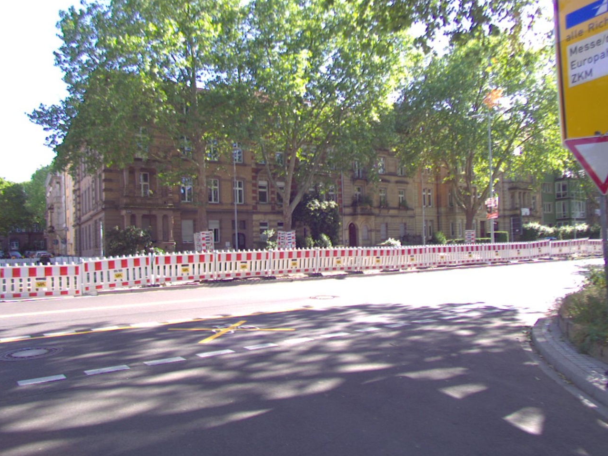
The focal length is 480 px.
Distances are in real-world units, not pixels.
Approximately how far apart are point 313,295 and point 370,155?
28005 mm

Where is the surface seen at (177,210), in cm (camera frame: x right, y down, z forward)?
(-1054, -142, 3910)

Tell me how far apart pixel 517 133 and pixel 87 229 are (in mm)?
41018

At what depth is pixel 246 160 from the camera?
4458 centimetres

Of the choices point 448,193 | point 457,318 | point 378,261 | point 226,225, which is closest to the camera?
point 457,318

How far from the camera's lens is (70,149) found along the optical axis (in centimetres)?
2935

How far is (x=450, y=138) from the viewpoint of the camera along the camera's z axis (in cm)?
4093

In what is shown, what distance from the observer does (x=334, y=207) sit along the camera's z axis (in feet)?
155

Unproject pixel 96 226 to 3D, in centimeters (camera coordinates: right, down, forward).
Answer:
(-1701, -12, 3822)

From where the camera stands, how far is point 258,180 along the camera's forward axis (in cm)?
4514

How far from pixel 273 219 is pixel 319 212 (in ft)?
14.9

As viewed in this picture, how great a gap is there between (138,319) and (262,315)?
8.22ft

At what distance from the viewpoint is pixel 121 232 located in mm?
36238

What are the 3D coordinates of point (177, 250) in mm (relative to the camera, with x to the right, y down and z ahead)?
(-10455, 1845, 38937)

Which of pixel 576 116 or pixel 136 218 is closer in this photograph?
pixel 576 116

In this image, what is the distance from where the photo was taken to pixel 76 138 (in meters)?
28.8

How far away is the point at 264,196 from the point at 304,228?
499cm

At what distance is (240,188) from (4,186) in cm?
4386

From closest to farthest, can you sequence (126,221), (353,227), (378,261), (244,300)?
1. (244,300)
2. (378,261)
3. (126,221)
4. (353,227)

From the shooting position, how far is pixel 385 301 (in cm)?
1199

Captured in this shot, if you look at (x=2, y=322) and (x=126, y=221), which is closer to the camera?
(x=2, y=322)

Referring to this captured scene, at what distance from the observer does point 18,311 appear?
36.0 feet

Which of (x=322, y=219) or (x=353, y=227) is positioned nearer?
(x=322, y=219)
